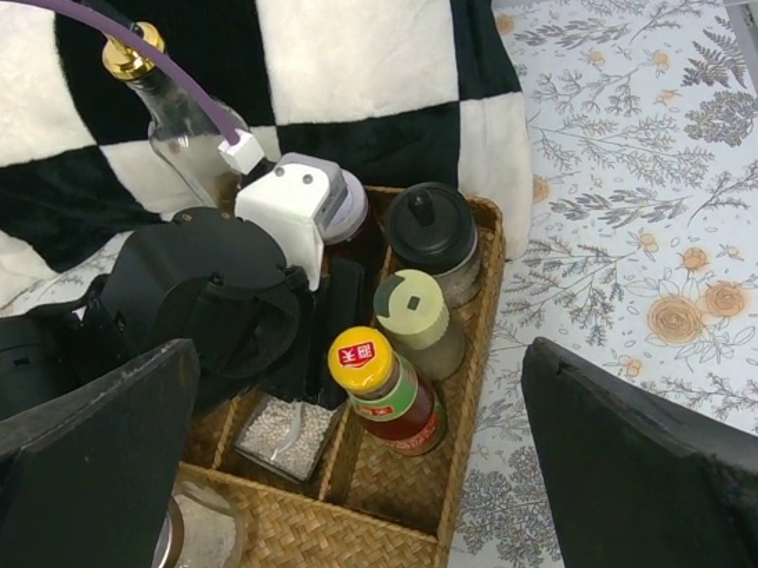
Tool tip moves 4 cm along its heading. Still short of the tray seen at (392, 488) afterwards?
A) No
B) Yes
B
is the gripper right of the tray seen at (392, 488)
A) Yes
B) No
B
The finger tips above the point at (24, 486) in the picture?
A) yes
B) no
A
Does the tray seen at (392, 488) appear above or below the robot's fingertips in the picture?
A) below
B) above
A
